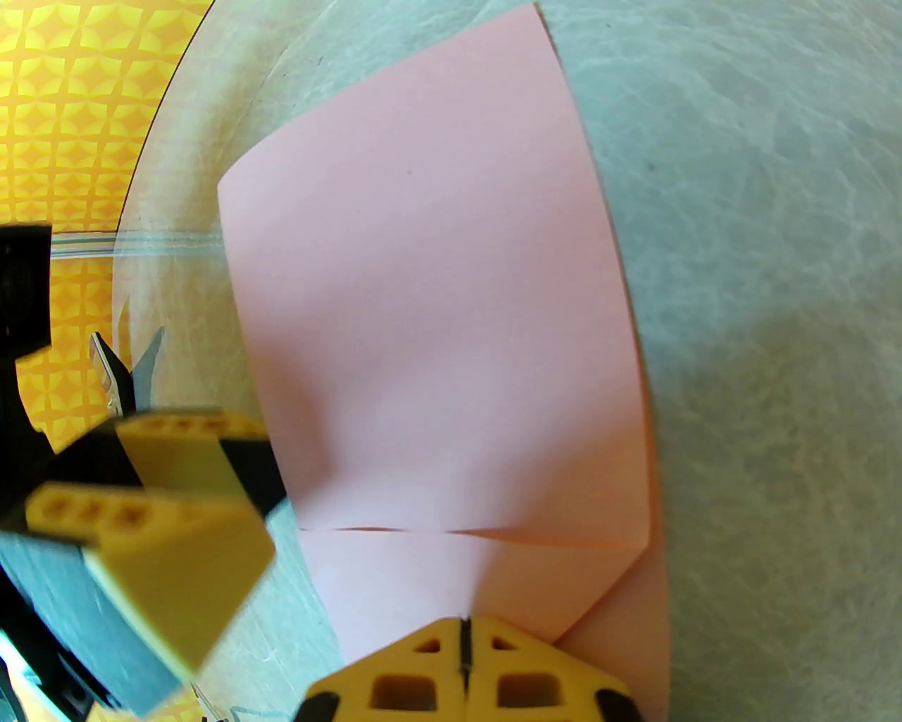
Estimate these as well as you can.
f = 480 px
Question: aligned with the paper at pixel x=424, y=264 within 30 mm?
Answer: no

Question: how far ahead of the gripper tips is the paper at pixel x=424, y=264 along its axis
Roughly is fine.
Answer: 0.03 m

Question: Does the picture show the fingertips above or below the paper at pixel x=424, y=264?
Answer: below

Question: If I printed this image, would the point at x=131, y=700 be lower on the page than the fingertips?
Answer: yes

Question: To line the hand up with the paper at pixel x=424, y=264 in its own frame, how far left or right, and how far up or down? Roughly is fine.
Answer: left by 0.01 m, then up by 0.07 m

